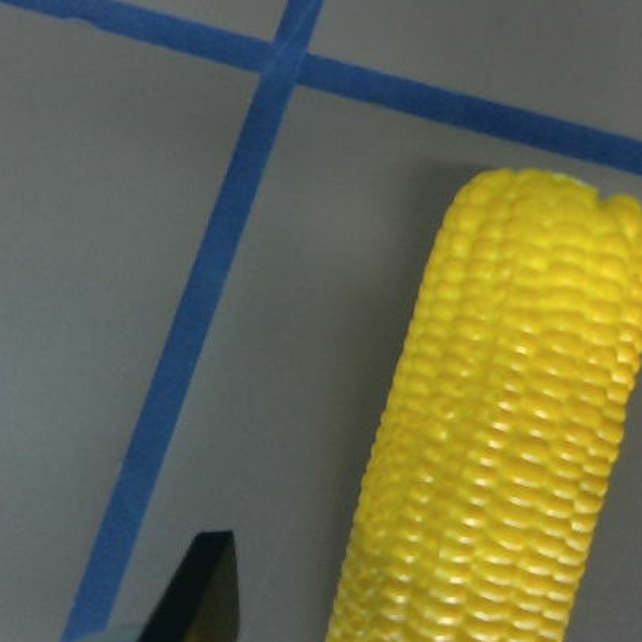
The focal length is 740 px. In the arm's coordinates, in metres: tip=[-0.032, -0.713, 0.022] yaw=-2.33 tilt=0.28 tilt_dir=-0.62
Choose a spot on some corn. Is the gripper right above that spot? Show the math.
Corn: pixel (496, 447)
Going straight down, the gripper lands at: (453, 546)
Error right in the picture ≈ 0.008 m
Error up in the picture ≈ 0.022 m
Picture right, in the arm's axes = (cos(yaw), sin(yaw)) = (cos(-2.33), sin(-2.33)) = (-0.688, -0.725)
Picture up, in the arm's axes = (-sin(yaw), cos(yaw)) = (0.725, -0.688)
Move = error right × picture right + error up × picture up = 0.008 × (-0.688, -0.725) + 0.022 × (0.725, -0.688) = (0.010, -0.021) m
Target = tip + move = (-0.032, -0.713) + (0.010, -0.021) = (-0.022, -0.734) m
Distance to move = √(0.010² + (-0.021)²) = 0.023 m
Lined up (within 0.02 m)? 0.023 ≥ 0.02, so no
